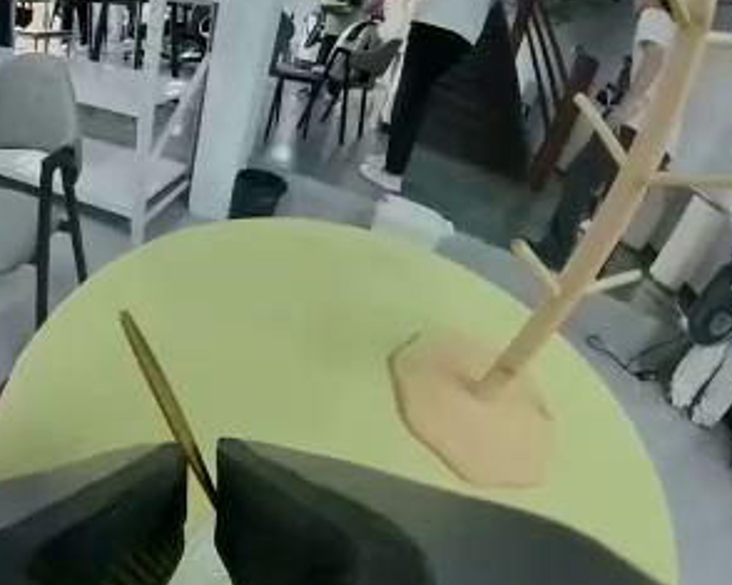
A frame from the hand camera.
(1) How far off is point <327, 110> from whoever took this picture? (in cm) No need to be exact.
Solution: Approximately 302 centimeters.
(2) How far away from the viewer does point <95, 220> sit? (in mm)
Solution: Approximately 1397 millimeters.
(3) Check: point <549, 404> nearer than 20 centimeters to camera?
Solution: No.
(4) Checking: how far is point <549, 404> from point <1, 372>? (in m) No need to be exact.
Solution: Approximately 1.26 meters.
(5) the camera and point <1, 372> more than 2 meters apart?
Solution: No.
